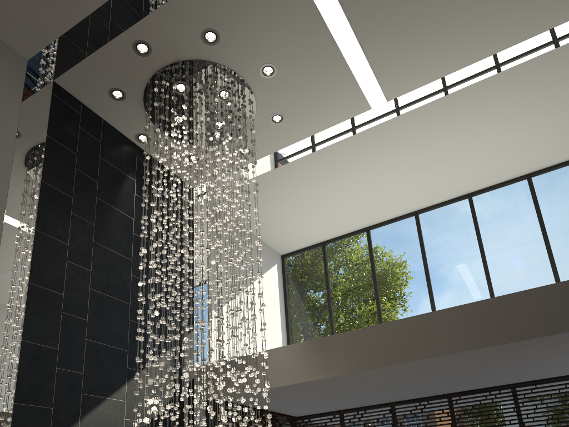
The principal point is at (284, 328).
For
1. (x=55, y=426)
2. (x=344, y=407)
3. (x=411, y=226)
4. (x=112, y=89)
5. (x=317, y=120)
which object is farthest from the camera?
(x=411, y=226)

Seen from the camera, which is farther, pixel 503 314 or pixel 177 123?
pixel 177 123

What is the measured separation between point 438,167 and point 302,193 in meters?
2.03

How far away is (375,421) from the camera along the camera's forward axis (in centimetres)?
754

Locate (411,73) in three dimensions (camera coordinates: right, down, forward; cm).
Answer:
(143, -288, 541)

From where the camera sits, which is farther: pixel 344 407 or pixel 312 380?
pixel 344 407

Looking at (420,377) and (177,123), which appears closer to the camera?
(177,123)

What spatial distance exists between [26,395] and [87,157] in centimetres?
279

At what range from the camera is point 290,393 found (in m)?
6.30

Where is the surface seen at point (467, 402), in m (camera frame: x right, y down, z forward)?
(2.62, 1.05, 6.86)

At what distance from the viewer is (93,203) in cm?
530

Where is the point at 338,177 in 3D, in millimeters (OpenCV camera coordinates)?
(796, -2241, 7113)

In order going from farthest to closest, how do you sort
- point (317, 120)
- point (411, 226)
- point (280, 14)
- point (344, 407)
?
1. point (411, 226)
2. point (344, 407)
3. point (317, 120)
4. point (280, 14)

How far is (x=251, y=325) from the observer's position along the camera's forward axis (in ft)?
15.3

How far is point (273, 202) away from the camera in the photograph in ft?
25.0

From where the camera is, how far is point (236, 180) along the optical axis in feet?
16.3

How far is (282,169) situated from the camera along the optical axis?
270 inches

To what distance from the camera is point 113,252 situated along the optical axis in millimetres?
5417

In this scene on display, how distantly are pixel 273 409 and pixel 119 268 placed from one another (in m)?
3.19

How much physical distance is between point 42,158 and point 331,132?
3.44 meters

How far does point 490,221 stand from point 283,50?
166 inches

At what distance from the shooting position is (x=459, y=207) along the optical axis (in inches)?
305

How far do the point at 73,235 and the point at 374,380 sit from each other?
148 inches
